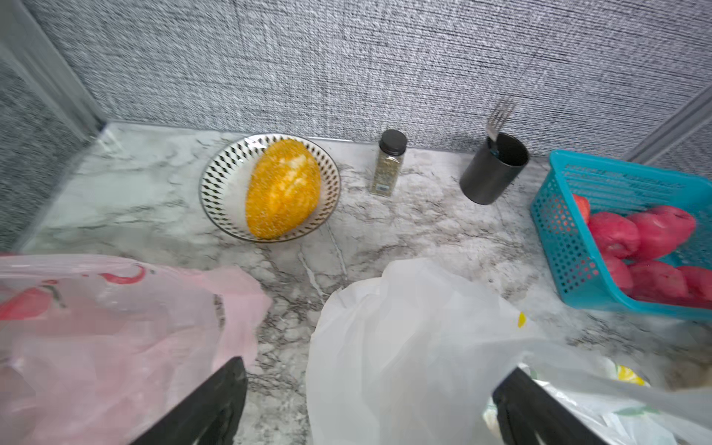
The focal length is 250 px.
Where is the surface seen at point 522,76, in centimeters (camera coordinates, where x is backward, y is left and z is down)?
(-46.8, -29.8, -26.5)

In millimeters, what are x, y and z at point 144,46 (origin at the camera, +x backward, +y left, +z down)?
(-392, 347, -267)

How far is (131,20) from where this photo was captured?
1.204ft

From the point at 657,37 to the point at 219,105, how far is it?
0.780 meters

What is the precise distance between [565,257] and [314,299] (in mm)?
386

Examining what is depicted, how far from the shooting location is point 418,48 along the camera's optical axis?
42.0 cm

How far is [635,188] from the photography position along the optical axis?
1.540 feet

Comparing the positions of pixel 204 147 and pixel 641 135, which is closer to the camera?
pixel 204 147

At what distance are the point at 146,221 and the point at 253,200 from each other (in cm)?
16.8

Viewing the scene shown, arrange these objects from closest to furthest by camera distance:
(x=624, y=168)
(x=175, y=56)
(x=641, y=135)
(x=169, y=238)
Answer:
1. (x=169, y=238)
2. (x=175, y=56)
3. (x=624, y=168)
4. (x=641, y=135)

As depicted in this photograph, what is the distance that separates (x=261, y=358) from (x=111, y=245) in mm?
248

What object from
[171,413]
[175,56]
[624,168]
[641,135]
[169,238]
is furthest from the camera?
[641,135]

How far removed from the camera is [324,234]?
38.9cm

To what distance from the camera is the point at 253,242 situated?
362 millimetres

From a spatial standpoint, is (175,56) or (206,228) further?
(175,56)

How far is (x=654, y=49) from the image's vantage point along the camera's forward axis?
44.5cm

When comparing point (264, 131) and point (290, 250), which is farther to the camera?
point (264, 131)

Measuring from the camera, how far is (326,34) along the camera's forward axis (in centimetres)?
39.8

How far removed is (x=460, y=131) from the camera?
54.4cm

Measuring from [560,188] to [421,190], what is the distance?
0.213 m

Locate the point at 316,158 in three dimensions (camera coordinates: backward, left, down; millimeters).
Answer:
(-427, 80, -109)

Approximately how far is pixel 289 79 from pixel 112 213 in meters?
0.333

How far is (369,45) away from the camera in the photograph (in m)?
0.411
